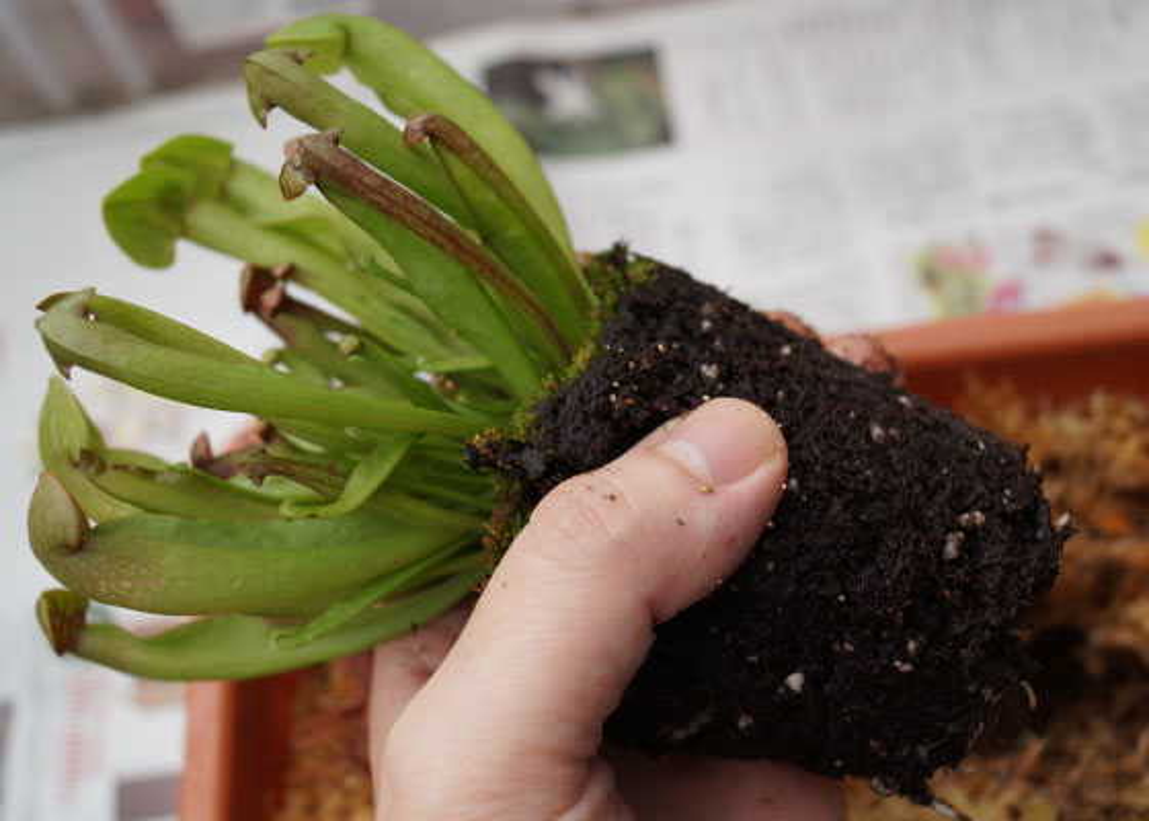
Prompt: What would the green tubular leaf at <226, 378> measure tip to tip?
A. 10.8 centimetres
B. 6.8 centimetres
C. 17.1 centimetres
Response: B.

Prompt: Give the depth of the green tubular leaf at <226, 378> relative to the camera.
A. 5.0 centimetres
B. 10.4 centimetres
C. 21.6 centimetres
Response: C.

